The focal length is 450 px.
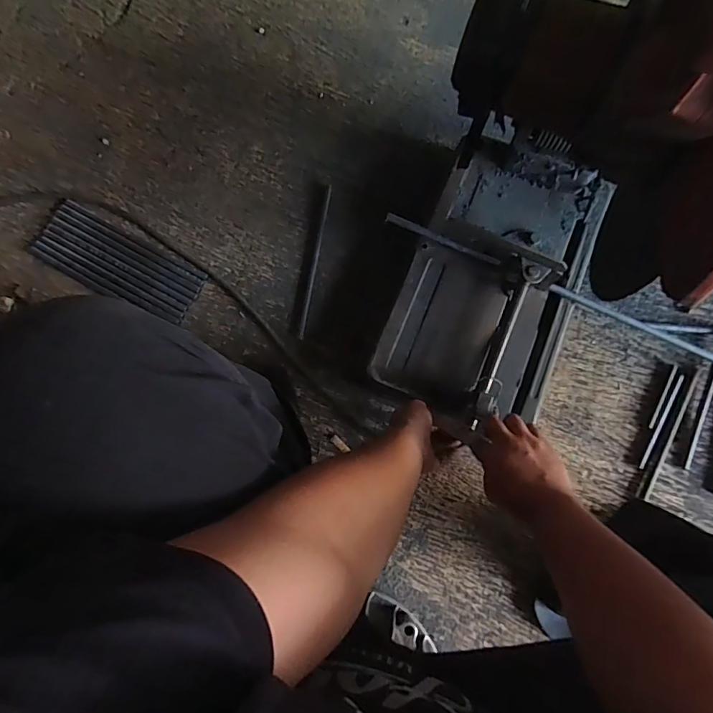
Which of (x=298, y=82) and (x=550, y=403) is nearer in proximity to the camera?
(x=550, y=403)

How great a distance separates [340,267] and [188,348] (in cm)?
45.3

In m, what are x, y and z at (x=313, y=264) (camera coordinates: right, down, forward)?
(-0.072, -0.152, 0.737)

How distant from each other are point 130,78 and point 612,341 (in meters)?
0.942

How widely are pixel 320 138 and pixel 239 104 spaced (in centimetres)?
15.6

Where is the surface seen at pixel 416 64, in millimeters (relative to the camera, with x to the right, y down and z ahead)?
(110, -533, 816)

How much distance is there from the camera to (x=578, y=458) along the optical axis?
68.8 cm

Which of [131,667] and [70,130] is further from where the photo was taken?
[70,130]

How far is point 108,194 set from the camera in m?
0.743

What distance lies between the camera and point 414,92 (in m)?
0.803

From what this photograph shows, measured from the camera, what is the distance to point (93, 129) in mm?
768

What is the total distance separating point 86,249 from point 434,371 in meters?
0.589

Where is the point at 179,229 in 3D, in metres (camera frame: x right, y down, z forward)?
(-0.295, -0.212, 0.744)

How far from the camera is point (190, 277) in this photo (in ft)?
2.383

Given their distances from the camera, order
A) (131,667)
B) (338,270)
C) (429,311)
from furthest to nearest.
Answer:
(338,270)
(429,311)
(131,667)

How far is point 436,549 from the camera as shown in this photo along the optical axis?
2.173ft

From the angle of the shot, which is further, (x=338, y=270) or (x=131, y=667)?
(x=338, y=270)

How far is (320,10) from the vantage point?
2.756 feet

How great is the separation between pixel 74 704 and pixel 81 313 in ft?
0.663

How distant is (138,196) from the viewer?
0.746m

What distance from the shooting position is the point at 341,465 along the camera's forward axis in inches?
14.00

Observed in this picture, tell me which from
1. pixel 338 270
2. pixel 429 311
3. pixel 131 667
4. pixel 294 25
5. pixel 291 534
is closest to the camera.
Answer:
pixel 131 667

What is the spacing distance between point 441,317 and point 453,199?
194 millimetres
